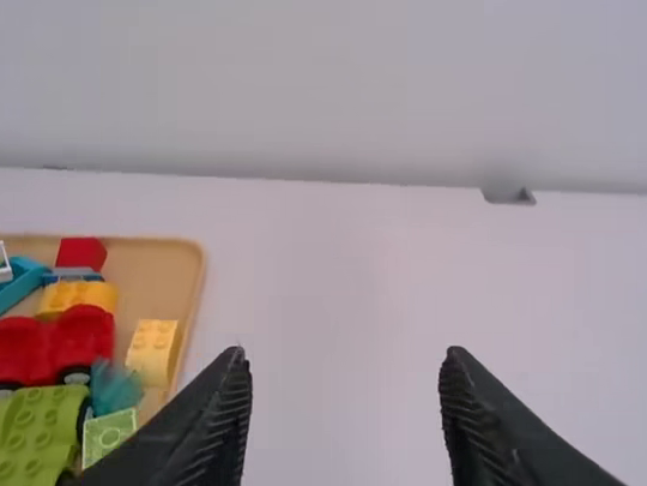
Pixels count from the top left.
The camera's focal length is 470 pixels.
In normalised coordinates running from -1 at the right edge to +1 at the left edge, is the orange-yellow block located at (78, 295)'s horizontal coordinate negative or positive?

Positive

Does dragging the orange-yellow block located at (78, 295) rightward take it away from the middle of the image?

No

